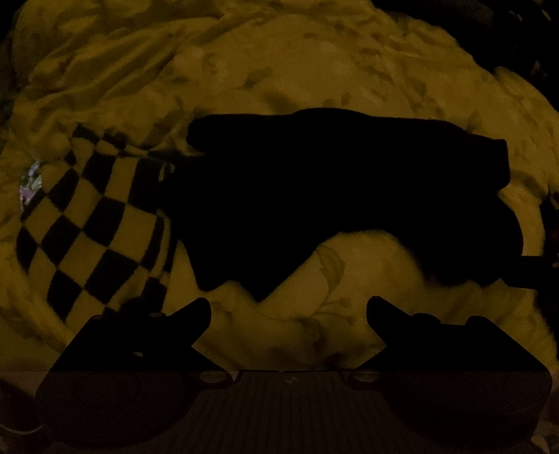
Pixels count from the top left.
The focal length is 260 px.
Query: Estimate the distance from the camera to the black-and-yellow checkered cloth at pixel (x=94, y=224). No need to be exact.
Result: 0.25 m
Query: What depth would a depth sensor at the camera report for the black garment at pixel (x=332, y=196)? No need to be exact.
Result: 0.23 m
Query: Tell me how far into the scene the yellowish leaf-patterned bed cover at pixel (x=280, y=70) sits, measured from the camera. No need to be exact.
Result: 0.27 m
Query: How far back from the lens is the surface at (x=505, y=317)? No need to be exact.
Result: 0.21 m
